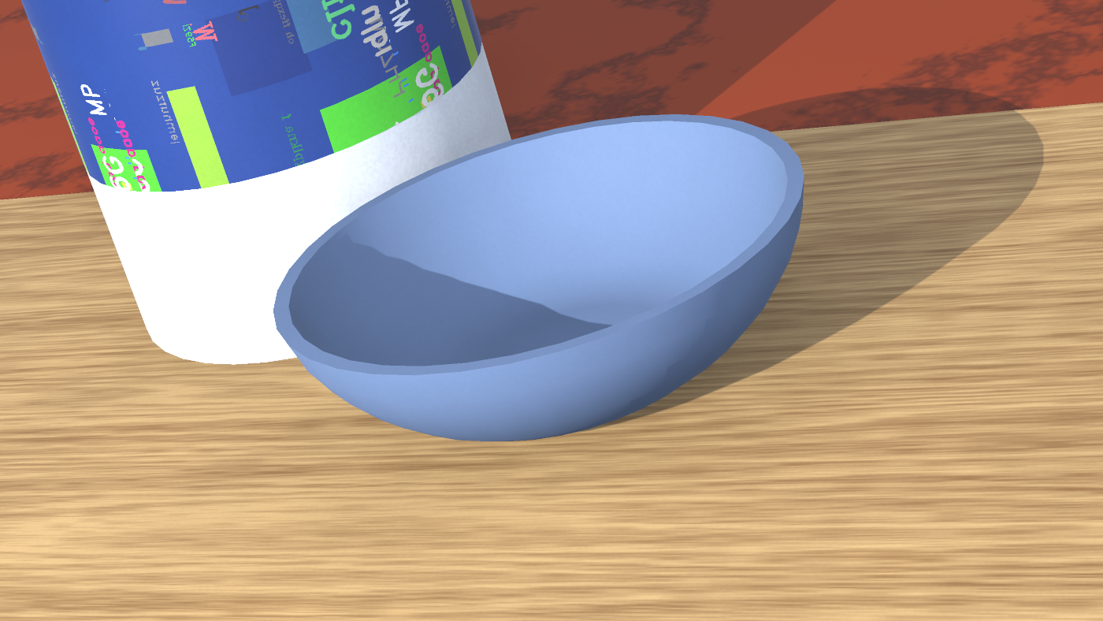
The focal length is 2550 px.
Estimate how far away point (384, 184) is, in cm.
50.9
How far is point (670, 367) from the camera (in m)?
0.434
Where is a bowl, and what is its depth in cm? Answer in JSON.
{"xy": [547, 277], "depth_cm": 50.5}
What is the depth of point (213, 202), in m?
0.506
